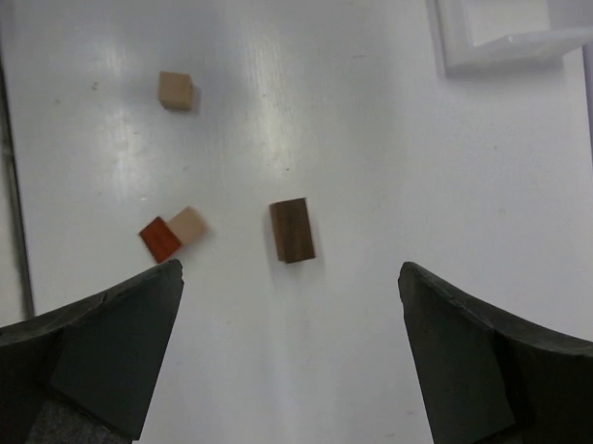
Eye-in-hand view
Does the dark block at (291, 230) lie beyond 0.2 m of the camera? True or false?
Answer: True.
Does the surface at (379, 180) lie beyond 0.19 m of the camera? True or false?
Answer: True.
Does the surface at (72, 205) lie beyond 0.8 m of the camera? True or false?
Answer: False.
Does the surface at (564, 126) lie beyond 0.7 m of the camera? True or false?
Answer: False.
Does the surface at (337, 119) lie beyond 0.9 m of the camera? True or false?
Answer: False.
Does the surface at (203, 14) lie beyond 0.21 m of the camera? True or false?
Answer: True.
